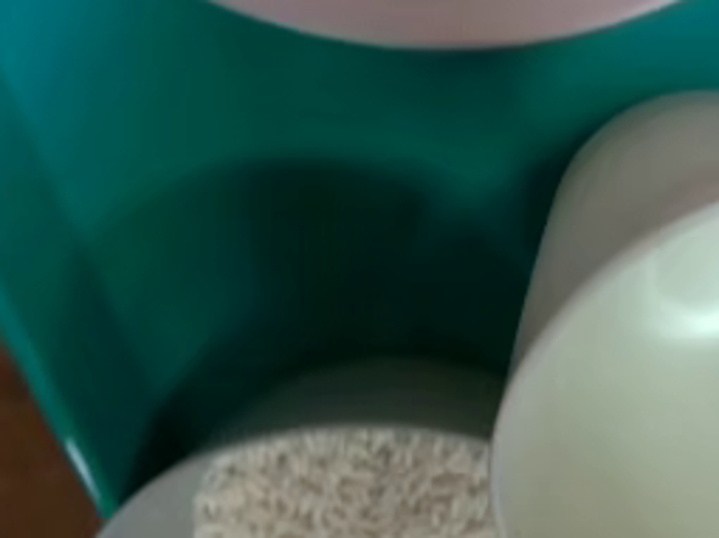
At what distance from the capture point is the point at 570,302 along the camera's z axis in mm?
99

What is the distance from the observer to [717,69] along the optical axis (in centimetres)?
16.4

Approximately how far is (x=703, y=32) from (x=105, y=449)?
5.85 inches

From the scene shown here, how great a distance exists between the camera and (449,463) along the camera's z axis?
203 millimetres

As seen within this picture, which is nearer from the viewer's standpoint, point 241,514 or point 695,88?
point 695,88

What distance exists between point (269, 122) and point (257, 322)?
0.043 m

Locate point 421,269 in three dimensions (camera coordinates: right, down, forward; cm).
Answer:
(1.3, 0.0, 19.1)

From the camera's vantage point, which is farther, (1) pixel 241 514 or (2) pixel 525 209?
(1) pixel 241 514

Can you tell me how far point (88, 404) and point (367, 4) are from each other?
103mm

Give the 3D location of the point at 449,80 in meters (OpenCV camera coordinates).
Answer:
(0.017, -0.035, 0.175)

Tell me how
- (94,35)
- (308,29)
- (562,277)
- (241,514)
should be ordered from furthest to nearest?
(241,514), (94,35), (308,29), (562,277)

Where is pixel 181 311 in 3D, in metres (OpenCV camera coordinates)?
(-0.036, 0.009, 0.204)

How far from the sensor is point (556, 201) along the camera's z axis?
0.546 feet

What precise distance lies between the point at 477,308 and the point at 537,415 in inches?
3.07

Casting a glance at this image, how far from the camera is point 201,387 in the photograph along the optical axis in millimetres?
211

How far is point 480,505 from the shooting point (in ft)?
0.673

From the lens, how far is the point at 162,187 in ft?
0.635

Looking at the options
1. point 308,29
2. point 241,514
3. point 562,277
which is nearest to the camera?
point 562,277

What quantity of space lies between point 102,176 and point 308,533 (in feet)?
0.290

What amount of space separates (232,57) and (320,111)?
0.018 m

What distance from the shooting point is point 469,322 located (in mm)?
194

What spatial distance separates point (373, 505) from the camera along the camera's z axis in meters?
0.207
